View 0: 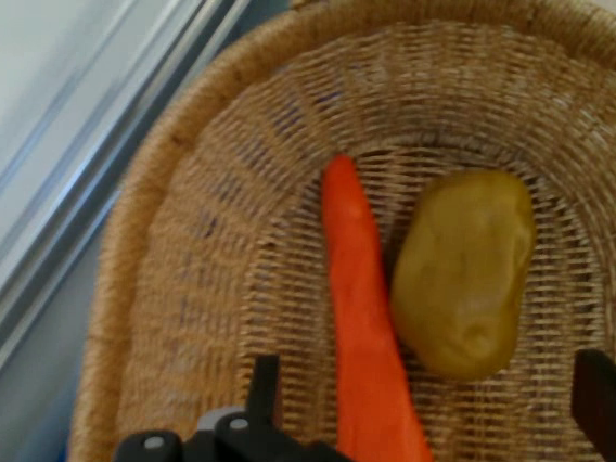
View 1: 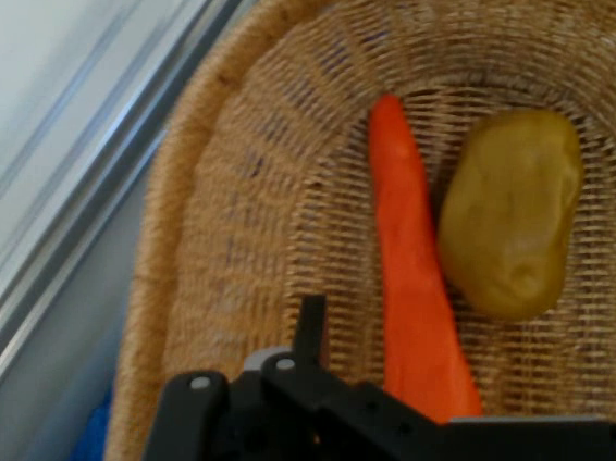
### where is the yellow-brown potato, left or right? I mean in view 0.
right

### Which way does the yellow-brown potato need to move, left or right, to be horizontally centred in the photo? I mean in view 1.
left

